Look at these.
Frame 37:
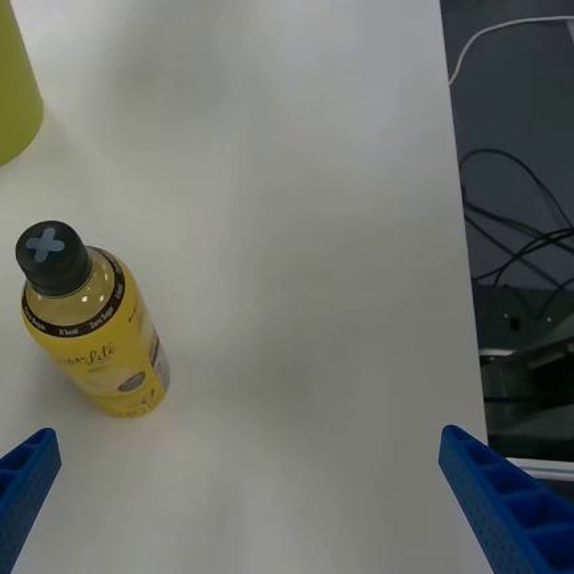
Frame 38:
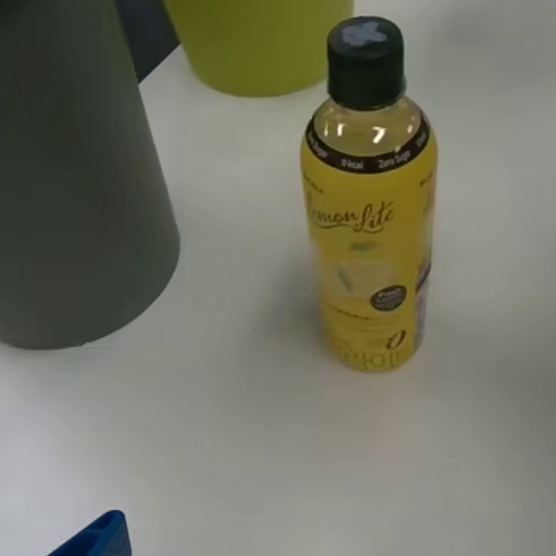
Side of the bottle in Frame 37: left.
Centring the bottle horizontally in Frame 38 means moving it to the left.
